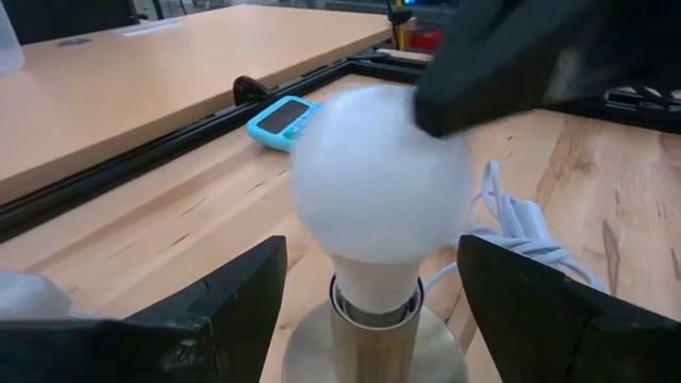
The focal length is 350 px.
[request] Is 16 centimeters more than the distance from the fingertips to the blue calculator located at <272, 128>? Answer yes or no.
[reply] No
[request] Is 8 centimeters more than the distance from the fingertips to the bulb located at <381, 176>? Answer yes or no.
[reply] Yes
